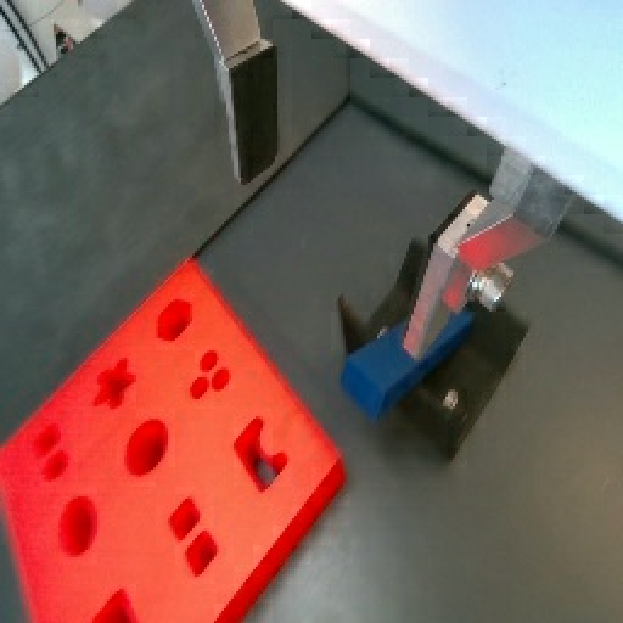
Could you tell me how far apart point x=385, y=161 and point x=242, y=458 really are?
A. 32 cm
B. 53 cm
A
How far into the scene is point x=427, y=188, counting from the camera?
A. 45 cm
B. 27 cm
C. 73 cm
A
What's the camera's distance to point x=210, y=93?
A. 86 cm
B. 162 cm
C. 25 cm
D. 46 cm
D
Which is the closer of the two, point x=242, y=458 or point x=217, y=232?
A. point x=242, y=458
B. point x=217, y=232
A
Determine whether point x=385, y=568 or point x=456, y=154 is closer to the camera.
A. point x=456, y=154
B. point x=385, y=568
B
Camera distance of point x=385, y=161?
A. 48 cm
B. 86 cm
A
What is the Euclidean distance between point x=456, y=154 and point x=427, y=188?
A. 2 cm
B. 3 cm
C. 4 cm
C
